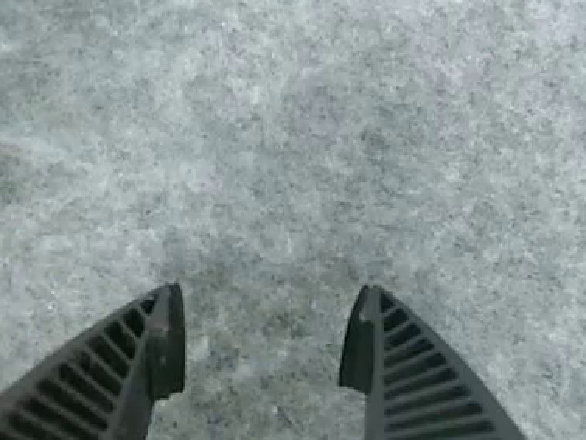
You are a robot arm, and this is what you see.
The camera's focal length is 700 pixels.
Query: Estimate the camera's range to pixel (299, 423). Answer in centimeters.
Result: 15.2 cm
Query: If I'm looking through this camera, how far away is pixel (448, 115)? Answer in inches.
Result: 7.4 in
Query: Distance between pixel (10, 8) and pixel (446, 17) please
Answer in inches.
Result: 4.6 in
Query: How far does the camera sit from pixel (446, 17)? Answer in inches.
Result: 7.8 in
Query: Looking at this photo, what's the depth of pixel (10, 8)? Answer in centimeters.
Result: 17.0 cm
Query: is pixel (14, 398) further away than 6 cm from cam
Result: yes
